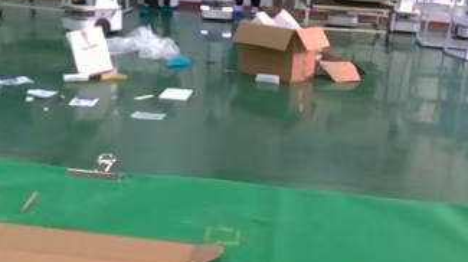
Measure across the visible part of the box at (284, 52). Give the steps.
Physical size ≈ 58.1 cm
Endpoints: (238, 48), (315, 56)
Size in pixels = √((315 - 238)² + (56 - 48)²) = 77 px
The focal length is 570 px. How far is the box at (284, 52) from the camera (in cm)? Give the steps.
Distance from the camera = focal length · physical size / size in pixels = 570 · 58.1 / 77 = 430.1 cm
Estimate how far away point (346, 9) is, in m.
5.408
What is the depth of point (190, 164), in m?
2.757
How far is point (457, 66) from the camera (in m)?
4.779
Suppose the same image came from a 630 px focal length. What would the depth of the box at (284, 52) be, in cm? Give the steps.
Distance from the camera = focal length · physical size / size in pixels = 630 · 58.1 / 77 = 475.4 cm
